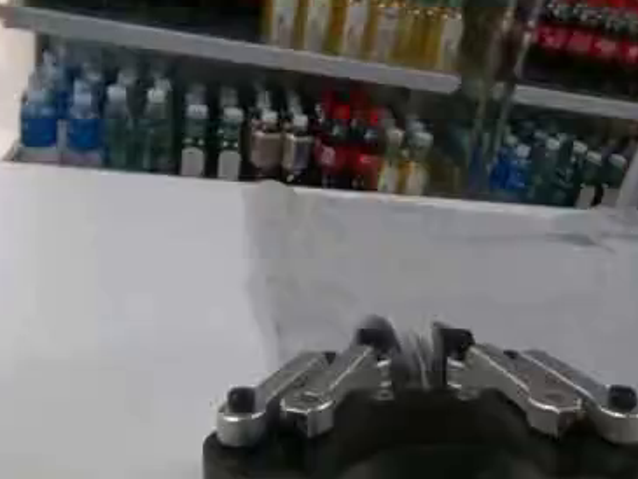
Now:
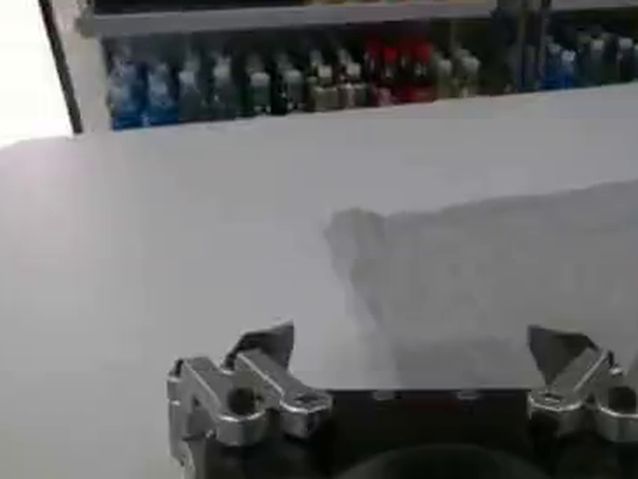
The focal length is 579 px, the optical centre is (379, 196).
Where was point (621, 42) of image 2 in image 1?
[576, 146]
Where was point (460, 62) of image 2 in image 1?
[413, 134]
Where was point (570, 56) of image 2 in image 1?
[525, 150]
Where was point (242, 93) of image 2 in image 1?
[175, 121]
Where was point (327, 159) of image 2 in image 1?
[199, 245]
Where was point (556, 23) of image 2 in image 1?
[516, 114]
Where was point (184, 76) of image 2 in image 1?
[115, 90]
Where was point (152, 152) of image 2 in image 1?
out of view
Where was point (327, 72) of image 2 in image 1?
[272, 117]
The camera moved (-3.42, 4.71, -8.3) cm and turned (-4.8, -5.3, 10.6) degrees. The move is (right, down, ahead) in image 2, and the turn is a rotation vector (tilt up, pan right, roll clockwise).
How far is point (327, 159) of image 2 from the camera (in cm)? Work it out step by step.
Match in image 1: (199, 245)
Lens distortion: small
Without the rotation = (199, 245) rotated by (4.8, 5.3, -10.6) degrees = (264, 223)
Disparity in y = 223 - 159 = 64 px
Pixels from centre = 223 - 196 = 27 px
Depth = (focal length * move down - pixels from centre * move ahead) / disparity = (579 * 4.71 - 27 * (-8.3)) / 64 = (2727.09 - (-224.1)) / 64 = 2951.19 / 64 = 46.1 cm
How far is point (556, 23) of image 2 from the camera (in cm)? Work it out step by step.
Match in image 1: (516, 114)
Lens distortion: small
Without the rotation = (516, 114) rotated by (4.8, 5.3, -10.6) degrees = (554, 31)
Disparity in y = 31 - 23 = 8 px, too small to triangulate
Estimated depth ≈ 157.3 cm
